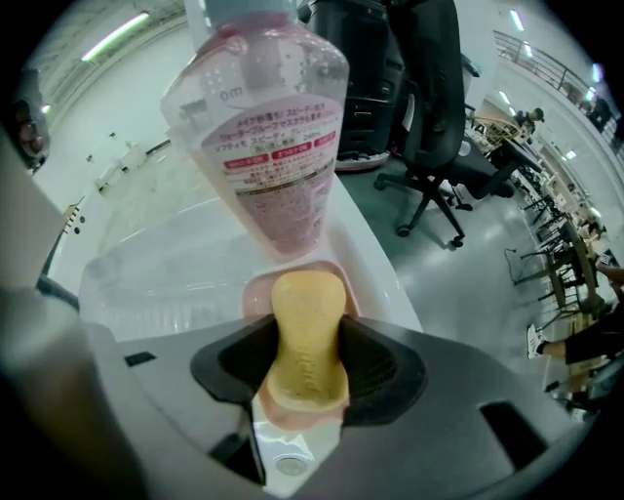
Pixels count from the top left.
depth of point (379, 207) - 0.819 m
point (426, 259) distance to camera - 0.684 m
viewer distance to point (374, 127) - 0.712 m
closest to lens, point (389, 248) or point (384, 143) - point (389, 248)
